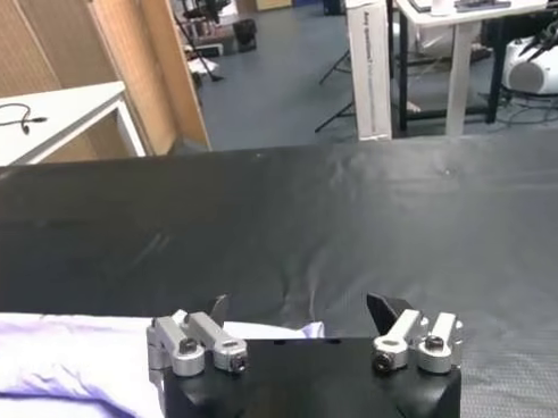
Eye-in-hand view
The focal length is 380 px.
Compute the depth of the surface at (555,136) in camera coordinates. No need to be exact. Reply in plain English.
Its depth is about 50 centimetres.
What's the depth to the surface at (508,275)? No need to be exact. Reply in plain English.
It's roughly 34 centimetres from the lens.
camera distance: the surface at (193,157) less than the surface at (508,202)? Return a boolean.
False
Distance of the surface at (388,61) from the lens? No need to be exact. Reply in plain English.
Roughly 119 centimetres.
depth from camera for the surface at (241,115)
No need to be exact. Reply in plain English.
It's 314 centimetres away.
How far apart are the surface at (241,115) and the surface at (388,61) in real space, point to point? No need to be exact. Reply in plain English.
Just about 208 centimetres.
